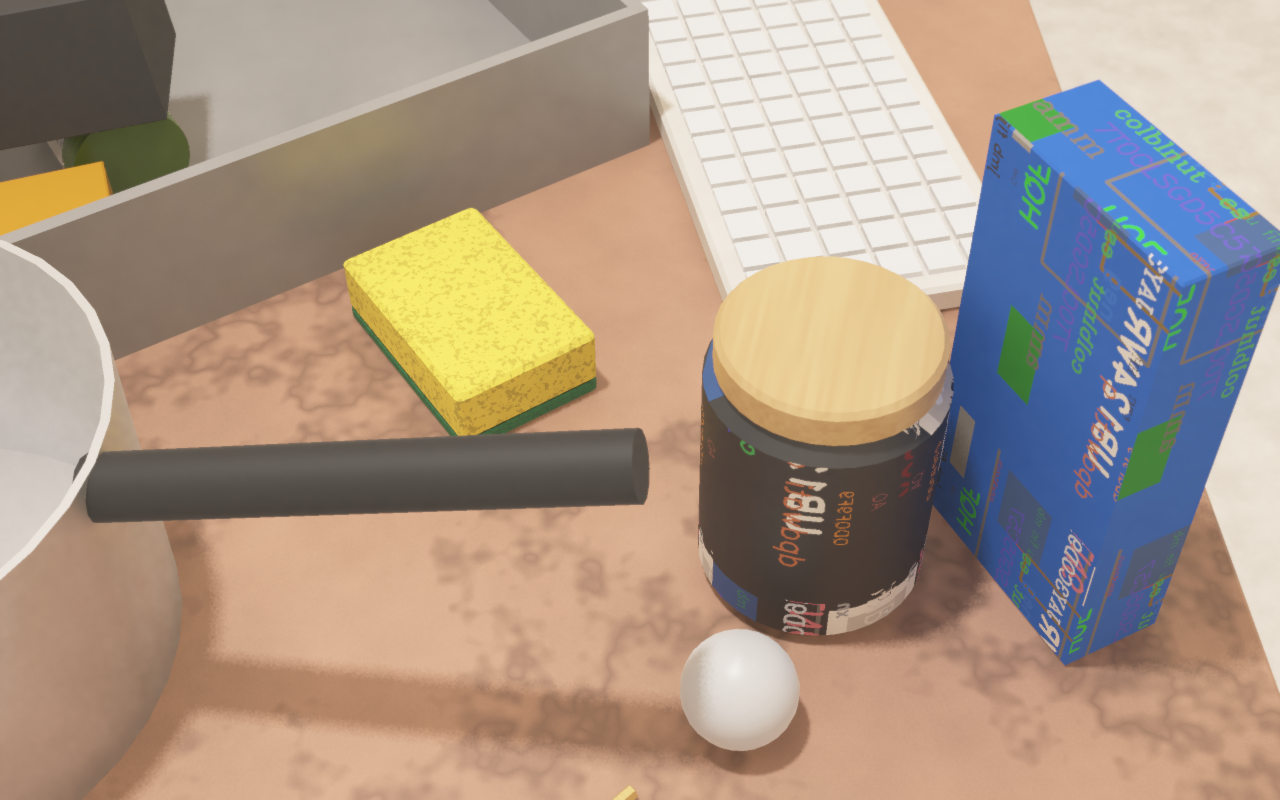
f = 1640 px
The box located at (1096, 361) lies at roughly 49.4 centimetres from the camera.
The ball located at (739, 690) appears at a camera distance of 52.7 centimetres.
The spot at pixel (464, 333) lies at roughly 64.9 centimetres from the camera.
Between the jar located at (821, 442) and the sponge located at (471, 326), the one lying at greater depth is the sponge.
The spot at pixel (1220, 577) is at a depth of 60.1 centimetres.
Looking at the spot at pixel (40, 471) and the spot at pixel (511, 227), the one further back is the spot at pixel (511, 227).
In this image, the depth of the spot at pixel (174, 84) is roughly 81.3 centimetres.
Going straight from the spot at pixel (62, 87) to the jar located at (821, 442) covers 37.0 centimetres.
